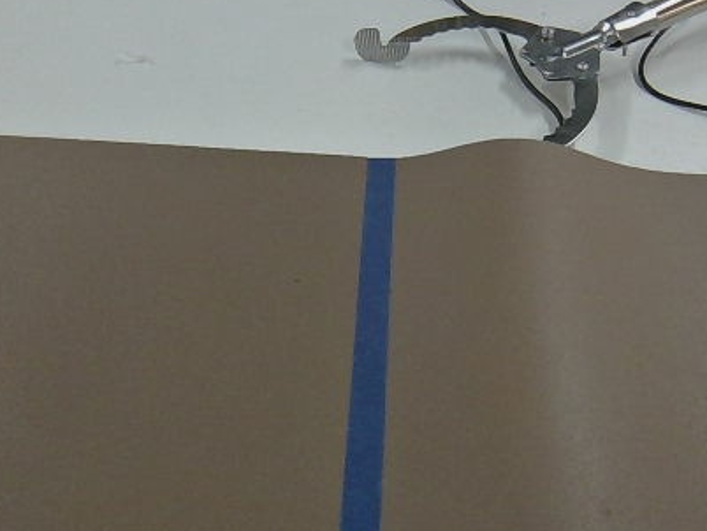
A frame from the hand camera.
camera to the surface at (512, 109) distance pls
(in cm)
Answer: 48.6cm
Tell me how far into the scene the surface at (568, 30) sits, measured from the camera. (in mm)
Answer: 497mm
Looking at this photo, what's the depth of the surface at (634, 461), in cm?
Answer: 21.5cm
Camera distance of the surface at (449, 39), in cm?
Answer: 53.1cm
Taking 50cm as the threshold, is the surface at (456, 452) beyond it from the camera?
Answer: No
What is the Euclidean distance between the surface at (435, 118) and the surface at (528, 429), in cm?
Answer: 28.9cm
